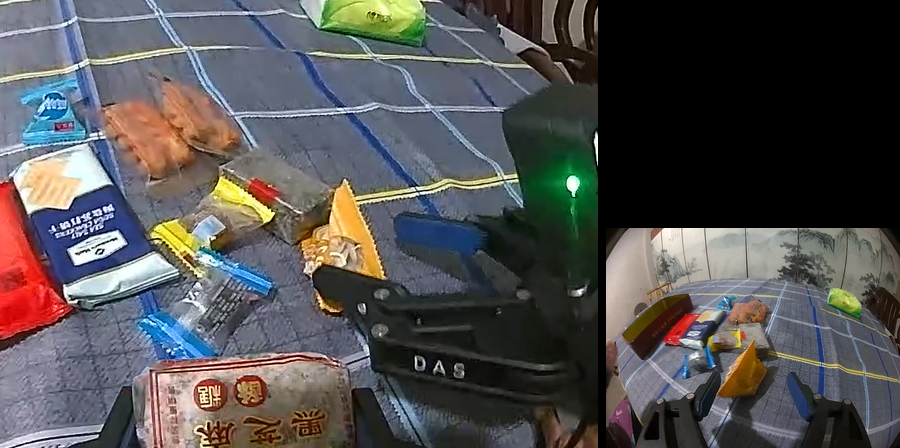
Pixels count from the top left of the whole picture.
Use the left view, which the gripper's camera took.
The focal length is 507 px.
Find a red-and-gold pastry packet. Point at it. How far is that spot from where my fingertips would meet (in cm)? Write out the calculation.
Where the fingertips would meet: pixel (247, 403), depth ≈ 13.1 cm
Red-and-gold pastry packet: pixel (250, 430), depth ≈ 9.9 cm
Ahead = object depth − fingertip depth = 9.9 − 13.1 = -3.2 cm
Right of the fingertips ≈ 0.1 cm
Down from the fingertips ≈ -0.3 cm
Distance = √(ahead² + right² + down²) = √((-3.2)² + 0.1² + (-0.3)²) = 3.2 cm
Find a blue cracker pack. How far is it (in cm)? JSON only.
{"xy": [88, 231], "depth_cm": 26.2}
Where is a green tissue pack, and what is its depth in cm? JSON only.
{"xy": [363, 7], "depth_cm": 50.8}
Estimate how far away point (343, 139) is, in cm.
38.2
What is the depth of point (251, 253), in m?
0.29
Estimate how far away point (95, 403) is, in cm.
21.6
